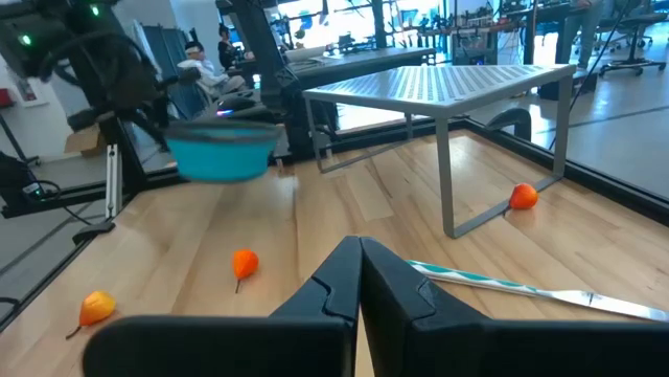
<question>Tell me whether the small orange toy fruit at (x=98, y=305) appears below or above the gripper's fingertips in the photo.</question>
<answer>below</answer>
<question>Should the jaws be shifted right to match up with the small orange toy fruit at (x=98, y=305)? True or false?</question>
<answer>false</answer>
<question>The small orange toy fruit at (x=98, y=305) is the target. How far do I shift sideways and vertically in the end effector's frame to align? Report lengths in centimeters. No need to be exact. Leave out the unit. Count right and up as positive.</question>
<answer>(-26, -18)</answer>
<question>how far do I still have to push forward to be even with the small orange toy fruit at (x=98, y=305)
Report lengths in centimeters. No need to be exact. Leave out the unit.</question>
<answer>19</answer>
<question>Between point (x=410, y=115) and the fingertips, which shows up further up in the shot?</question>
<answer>point (x=410, y=115)</answer>
